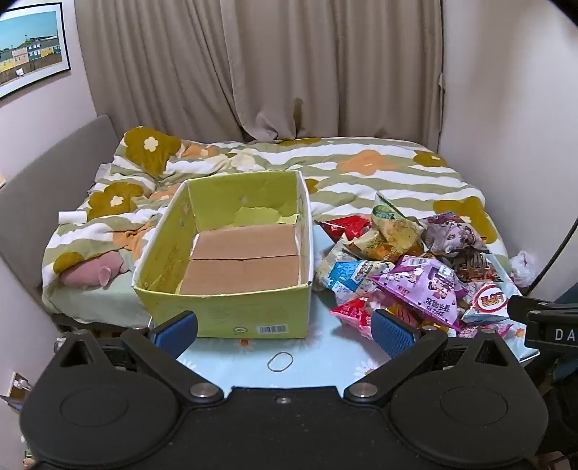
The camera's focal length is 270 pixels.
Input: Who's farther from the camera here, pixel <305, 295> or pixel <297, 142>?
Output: That's pixel <297, 142>.
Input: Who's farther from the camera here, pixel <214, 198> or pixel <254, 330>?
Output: That's pixel <214, 198>.
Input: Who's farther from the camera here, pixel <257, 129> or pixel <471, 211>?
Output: That's pixel <257, 129>.
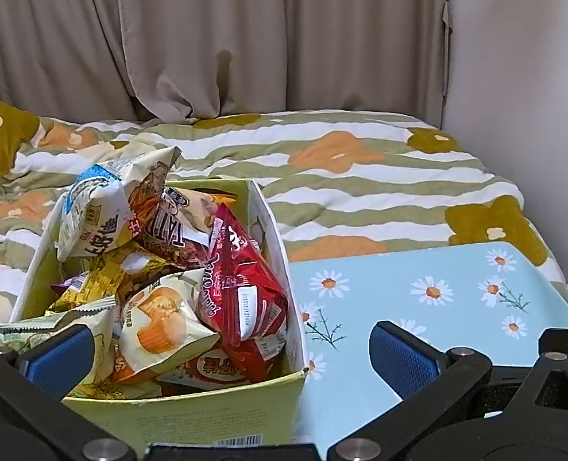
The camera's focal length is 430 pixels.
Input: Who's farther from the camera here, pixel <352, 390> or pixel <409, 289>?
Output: That's pixel <409, 289>.
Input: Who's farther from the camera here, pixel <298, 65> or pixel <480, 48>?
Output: That's pixel <298, 65>.
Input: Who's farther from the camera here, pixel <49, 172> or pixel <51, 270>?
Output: That's pixel <49, 172>.
